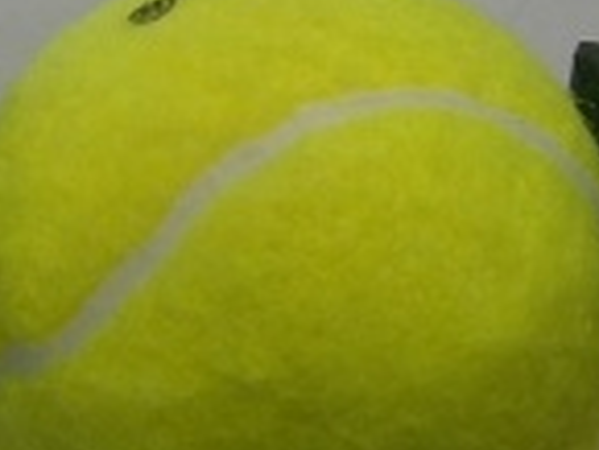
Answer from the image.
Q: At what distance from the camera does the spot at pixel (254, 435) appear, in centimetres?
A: roughly 7.1 centimetres
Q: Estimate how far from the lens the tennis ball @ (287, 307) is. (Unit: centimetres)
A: roughly 6.9 centimetres
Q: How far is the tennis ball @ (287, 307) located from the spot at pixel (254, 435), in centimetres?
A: roughly 1.1 centimetres
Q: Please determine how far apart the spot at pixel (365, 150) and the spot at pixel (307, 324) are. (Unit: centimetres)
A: roughly 1.4 centimetres
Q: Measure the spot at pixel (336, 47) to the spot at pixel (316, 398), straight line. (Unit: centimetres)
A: roughly 2.9 centimetres
